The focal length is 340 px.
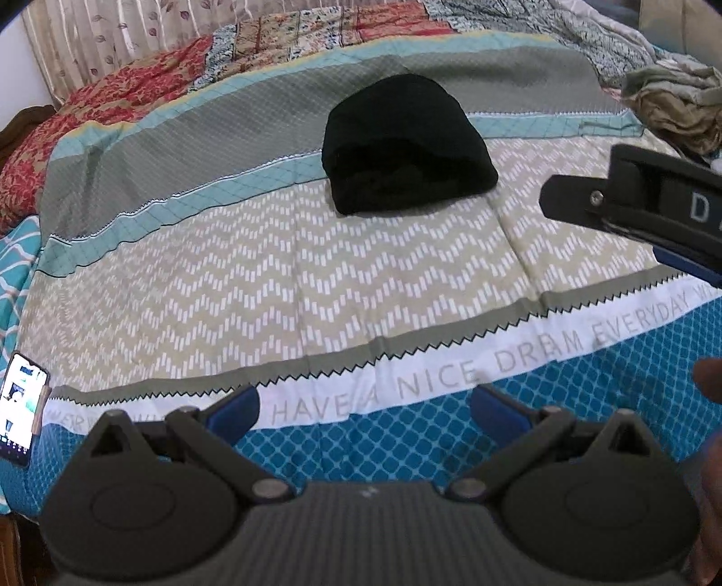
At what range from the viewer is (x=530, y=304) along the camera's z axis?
261 mm

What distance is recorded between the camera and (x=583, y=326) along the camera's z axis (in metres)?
0.24

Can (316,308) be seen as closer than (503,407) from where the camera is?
No

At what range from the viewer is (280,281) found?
34.0 cm

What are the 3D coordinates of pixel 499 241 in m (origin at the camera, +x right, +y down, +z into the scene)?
(0.130, -0.069, 0.315)

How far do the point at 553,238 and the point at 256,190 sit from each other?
0.40 metres

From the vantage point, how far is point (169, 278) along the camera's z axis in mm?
363

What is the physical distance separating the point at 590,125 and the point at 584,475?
61.6 cm

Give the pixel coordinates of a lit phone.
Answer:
(20, 406)

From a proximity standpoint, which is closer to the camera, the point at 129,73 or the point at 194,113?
the point at 194,113

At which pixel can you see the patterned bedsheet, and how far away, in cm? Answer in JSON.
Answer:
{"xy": [280, 280], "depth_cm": 34.1}

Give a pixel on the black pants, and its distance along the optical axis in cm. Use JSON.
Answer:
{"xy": [406, 144], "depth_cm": 32.4}

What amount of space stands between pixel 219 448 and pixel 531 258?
0.29m

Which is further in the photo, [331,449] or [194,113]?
[194,113]

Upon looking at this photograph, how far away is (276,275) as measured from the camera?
13.54 inches

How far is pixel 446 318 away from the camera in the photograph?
0.28 m

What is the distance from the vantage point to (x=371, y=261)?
0.34 m

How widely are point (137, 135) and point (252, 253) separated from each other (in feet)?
1.74

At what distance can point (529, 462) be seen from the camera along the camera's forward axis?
67 millimetres

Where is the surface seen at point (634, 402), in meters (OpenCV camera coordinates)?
(0.209, 0.073, 0.197)
